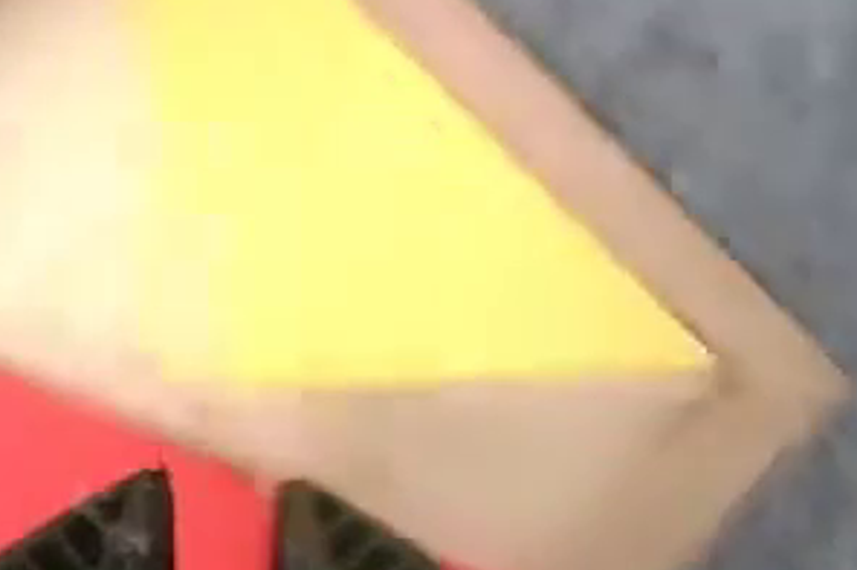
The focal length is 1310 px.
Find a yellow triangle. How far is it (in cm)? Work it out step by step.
Pixel: (366, 241)
Opposite edges: (156, 348), (428, 76)
Size in pixels = √((428 − 156)² + (348 − 76)²) = 385 px
True size ≈ 4.8 cm
Depth = focal length × true size / size in pixels = 1310 × 4.8 / 385 = 16.3 cm
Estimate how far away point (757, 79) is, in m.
0.172
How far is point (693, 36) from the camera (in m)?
0.170
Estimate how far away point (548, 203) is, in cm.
16.2
